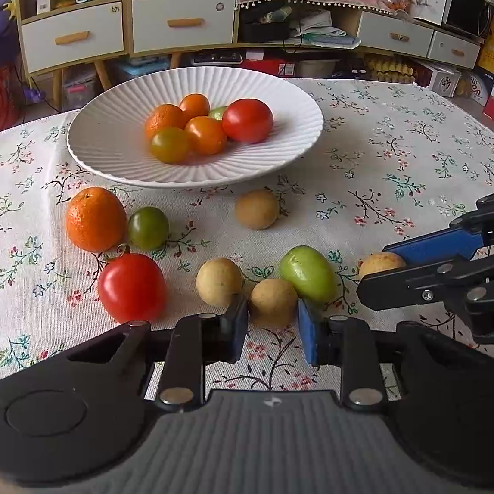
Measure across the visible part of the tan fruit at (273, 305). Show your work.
Actual size ≈ 2.6 cm
Edges: (273, 278), (273, 329)
Size in pixels = 329 - 278 = 51 px
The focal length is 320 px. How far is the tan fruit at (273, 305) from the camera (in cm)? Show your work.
Distance = focal length × actual size / size in pixels = 320 × 2.6 / 51 = 16.3 cm
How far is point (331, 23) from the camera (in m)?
1.110
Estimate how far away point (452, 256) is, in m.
0.112
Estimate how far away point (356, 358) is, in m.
0.081
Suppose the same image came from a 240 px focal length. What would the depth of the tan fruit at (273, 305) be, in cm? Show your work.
Distance = focal length × actual size / size in pixels = 240 × 2.6 / 51 = 12.2 cm
